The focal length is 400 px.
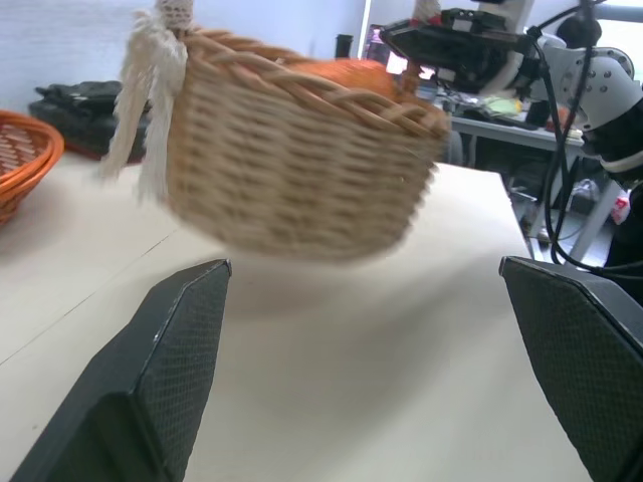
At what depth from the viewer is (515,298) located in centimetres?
9.4

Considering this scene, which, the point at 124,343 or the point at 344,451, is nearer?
the point at 124,343

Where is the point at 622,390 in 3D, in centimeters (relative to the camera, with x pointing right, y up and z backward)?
(4.7, -2.3, -6.1)

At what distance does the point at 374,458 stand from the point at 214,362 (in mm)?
174

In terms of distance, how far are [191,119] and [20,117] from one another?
38.3 centimetres

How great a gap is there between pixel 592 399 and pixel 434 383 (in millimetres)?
224

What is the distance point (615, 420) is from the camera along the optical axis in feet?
0.21

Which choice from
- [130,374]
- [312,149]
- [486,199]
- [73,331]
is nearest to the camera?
[130,374]

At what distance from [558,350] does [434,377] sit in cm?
22.1

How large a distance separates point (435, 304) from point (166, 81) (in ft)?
0.90

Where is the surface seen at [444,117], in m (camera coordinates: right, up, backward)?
(0.075, 0.076, -0.241)

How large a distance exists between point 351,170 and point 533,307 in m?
0.14

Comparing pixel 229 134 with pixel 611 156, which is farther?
pixel 611 156

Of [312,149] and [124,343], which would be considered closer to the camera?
[124,343]

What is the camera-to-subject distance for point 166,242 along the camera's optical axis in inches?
14.93

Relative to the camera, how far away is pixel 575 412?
72 mm

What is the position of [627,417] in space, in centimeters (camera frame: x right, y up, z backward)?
(4.8, -2.7, -6.1)

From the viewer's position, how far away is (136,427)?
0.06 m

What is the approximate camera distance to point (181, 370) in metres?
0.07

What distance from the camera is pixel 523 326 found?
3.56 inches

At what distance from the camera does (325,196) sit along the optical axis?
0.714 feet

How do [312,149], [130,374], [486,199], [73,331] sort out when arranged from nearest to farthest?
[130,374], [312,149], [73,331], [486,199]

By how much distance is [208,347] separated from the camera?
83 mm
